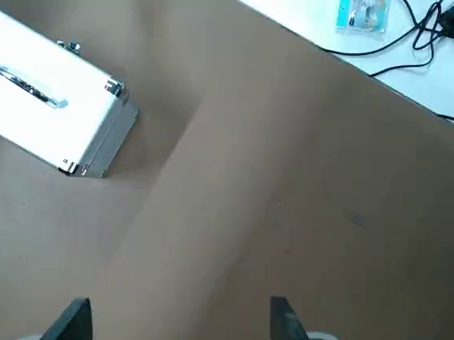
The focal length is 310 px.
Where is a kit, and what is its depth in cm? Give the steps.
Position in the image: (40, 88)
Endpoints: (7, 139), (62, 43)
Apparent size = √((62 - 7)² + (139 - 43)²) = 111 px
Actual size ≈ 15.9 cm
Distance = focal length · actual size / apparent size = 310 · 15.9 / 111 = 44.4 cm
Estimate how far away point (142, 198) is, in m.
0.600
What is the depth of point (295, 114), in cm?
60.5
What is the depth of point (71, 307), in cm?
12.5
